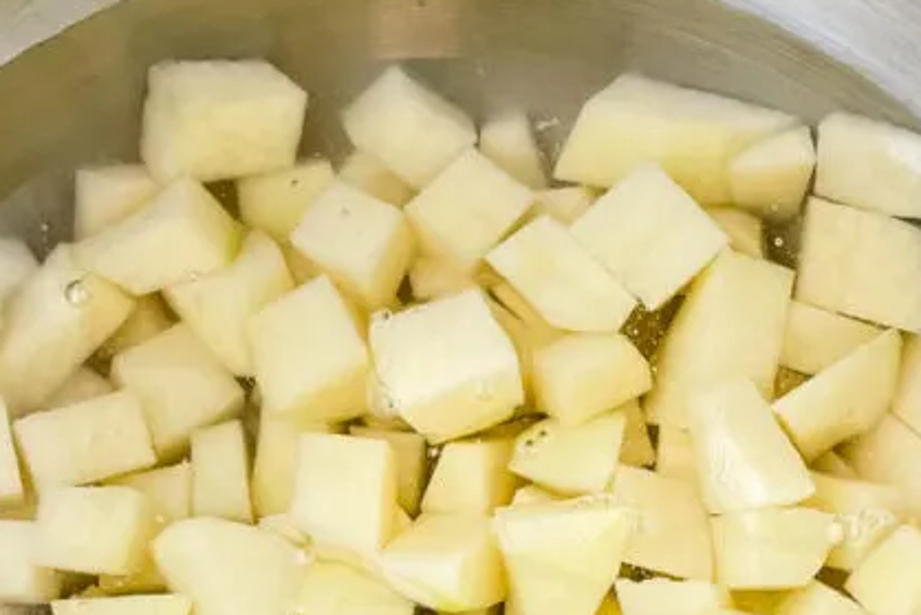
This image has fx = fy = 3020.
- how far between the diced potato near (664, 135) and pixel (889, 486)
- 0.06 meters
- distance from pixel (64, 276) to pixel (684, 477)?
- 0.09 meters
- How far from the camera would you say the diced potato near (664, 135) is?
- 0.41 meters
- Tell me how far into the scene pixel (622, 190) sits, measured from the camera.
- 0.40 meters
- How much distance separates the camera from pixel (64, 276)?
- 0.41 meters
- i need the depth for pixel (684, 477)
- 0.40 meters
